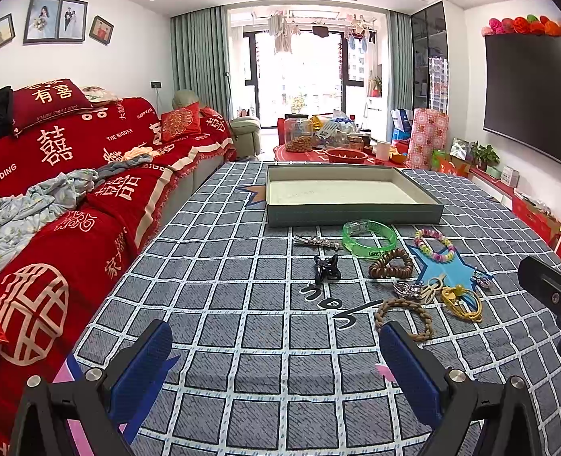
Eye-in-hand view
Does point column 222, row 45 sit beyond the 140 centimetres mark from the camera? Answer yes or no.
Yes

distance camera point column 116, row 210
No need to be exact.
Estimated at 81 centimetres.

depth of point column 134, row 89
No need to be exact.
Estimated at 200 centimetres.

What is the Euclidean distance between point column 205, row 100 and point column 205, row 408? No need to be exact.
About 366 centimetres, straight-line.

